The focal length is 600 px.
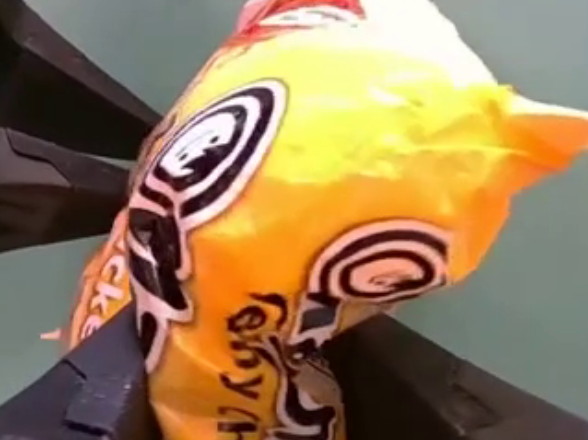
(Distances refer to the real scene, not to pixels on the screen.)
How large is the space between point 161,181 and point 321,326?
2.7cm

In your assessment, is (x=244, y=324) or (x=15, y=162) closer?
(x=244, y=324)

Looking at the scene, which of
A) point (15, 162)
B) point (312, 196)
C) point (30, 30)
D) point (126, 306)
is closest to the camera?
point (312, 196)

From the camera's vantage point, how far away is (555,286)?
0.412 ft

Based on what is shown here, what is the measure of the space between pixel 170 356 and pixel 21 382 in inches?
5.43

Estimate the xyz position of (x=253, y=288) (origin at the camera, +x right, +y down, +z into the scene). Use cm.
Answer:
(-0.5, 0.8, 7.1)

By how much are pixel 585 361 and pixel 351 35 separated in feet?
0.267

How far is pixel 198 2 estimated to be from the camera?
175 mm

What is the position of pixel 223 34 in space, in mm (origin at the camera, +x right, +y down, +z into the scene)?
(-20, -53, 169)

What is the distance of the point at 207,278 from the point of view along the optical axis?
0.233 feet

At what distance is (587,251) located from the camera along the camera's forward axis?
12.4cm

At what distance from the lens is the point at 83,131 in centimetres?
15.6

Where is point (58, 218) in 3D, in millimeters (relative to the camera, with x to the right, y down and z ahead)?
(-53, 0, 130)

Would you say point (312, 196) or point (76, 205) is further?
point (76, 205)

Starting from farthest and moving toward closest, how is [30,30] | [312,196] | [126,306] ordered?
[30,30], [126,306], [312,196]

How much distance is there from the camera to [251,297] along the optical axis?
0.072 metres

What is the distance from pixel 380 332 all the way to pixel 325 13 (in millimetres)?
45

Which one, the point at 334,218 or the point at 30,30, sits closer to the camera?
the point at 334,218

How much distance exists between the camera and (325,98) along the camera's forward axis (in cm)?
7.2

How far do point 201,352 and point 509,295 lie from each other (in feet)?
0.251

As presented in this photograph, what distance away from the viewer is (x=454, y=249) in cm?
7.2

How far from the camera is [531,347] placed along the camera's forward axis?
0.413 ft
